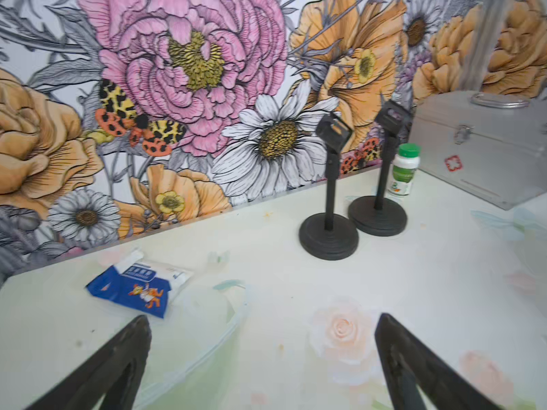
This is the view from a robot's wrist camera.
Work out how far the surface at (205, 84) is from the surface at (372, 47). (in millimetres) 399 millimetres.
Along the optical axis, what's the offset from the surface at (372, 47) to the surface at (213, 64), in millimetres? -113 millimetres.
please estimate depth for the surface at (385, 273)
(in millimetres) 402 millimetres.
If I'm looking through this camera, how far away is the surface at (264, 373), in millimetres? 295 millimetres.
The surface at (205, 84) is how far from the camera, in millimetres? 437 millimetres.
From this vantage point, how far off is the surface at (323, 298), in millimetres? 372 millimetres.
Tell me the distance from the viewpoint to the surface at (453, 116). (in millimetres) 525 millimetres.
